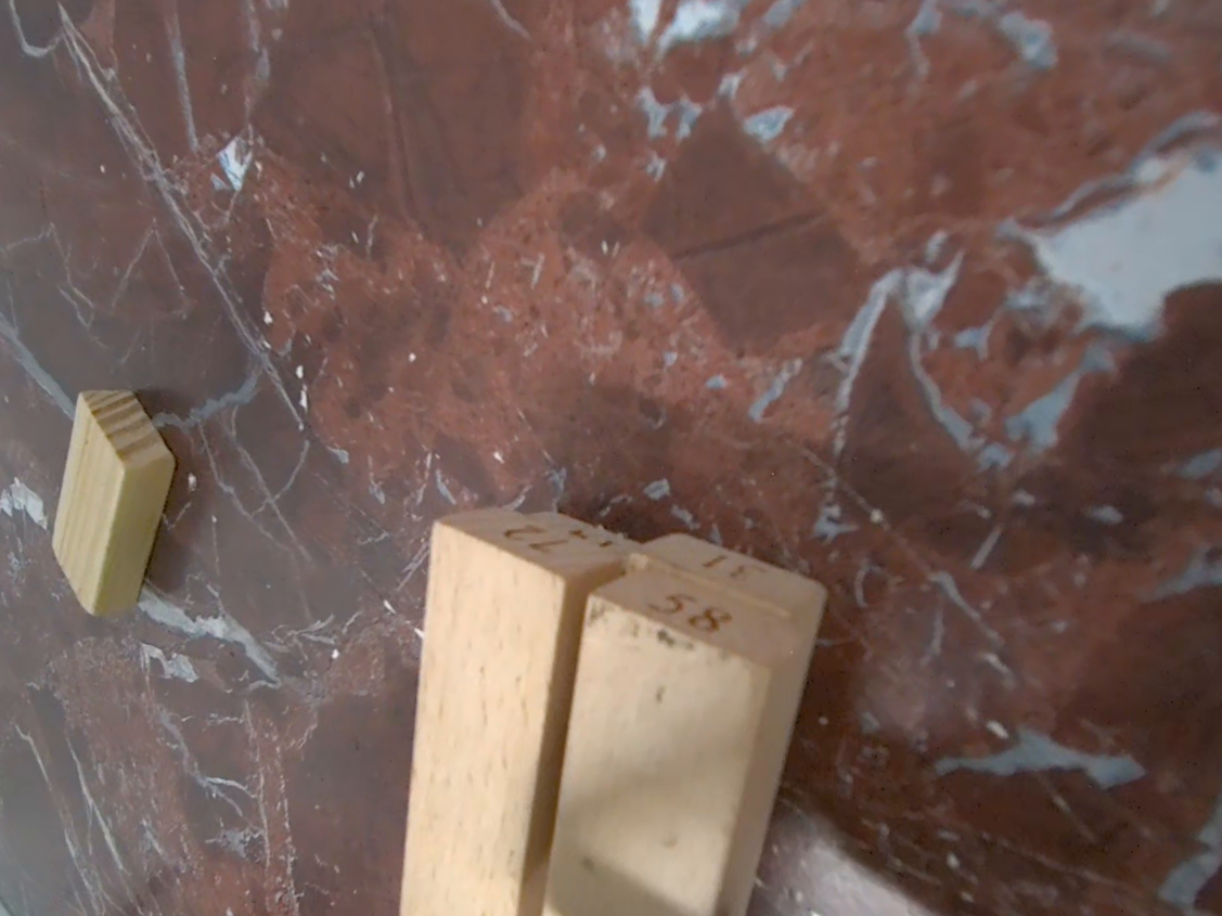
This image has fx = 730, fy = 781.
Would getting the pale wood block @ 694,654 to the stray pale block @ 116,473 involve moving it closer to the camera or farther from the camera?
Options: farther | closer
farther
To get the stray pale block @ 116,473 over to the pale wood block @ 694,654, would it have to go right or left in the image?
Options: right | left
right
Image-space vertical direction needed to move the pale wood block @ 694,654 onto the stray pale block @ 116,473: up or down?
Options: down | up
up
